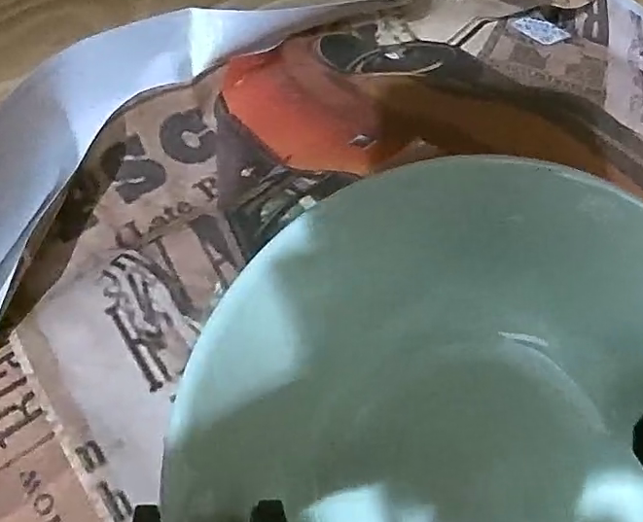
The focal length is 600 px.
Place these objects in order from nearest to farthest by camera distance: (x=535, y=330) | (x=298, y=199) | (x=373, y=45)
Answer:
1. (x=535, y=330)
2. (x=298, y=199)
3. (x=373, y=45)

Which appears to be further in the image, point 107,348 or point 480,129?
point 480,129

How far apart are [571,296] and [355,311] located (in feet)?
0.20

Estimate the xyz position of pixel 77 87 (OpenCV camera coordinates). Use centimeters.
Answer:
(-8.6, -6.6, 20.0)

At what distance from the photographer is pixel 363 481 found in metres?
0.15

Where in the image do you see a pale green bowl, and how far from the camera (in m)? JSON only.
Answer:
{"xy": [476, 441], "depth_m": 0.152}

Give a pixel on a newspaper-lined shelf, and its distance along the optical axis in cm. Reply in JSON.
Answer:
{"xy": [18, 480], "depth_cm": 14.2}

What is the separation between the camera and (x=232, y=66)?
24.3cm

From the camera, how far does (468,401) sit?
156 mm

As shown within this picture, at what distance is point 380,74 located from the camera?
0.27 m

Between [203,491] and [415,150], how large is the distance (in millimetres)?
159

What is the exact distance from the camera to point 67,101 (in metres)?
0.20

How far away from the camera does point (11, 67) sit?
0.19 meters

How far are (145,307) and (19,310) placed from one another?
42 mm

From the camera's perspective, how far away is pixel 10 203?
176 millimetres

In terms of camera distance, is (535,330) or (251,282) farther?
(535,330)

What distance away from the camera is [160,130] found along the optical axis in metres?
0.23

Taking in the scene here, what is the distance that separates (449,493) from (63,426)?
0.359 ft

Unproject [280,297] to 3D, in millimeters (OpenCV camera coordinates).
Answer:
(-9, 8, 130)
